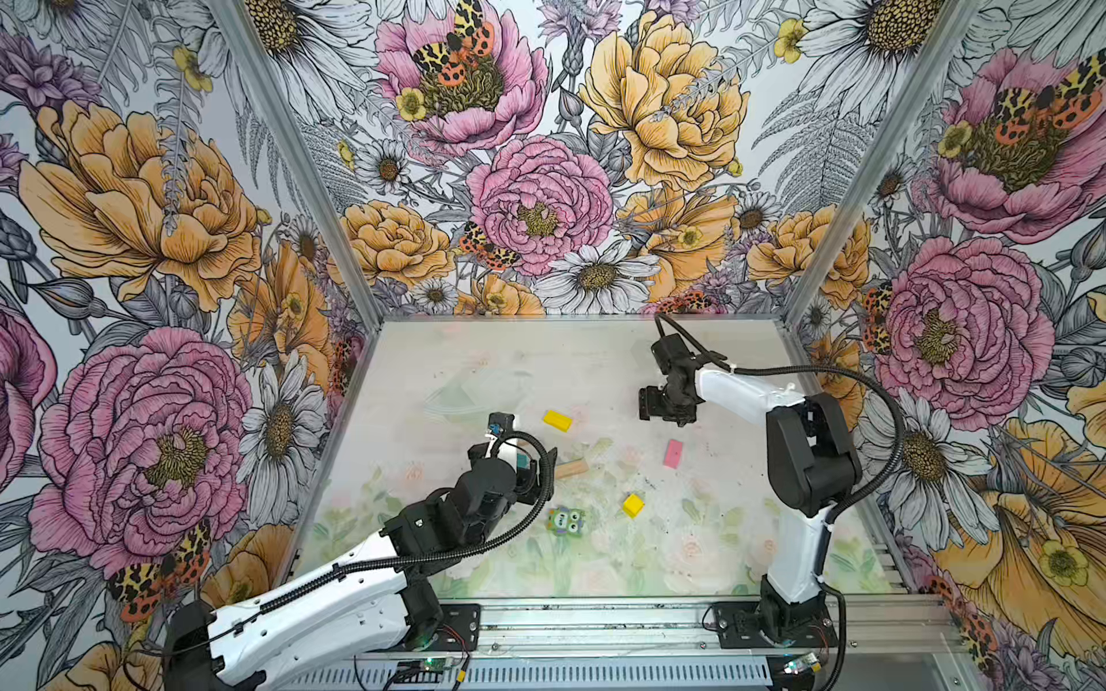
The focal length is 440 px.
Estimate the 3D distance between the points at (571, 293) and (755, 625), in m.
0.85
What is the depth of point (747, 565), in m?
0.82
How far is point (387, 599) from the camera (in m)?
0.64
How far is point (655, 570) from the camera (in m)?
0.82
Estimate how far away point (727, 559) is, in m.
0.84
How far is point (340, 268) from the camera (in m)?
1.09
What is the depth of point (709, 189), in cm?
98.6
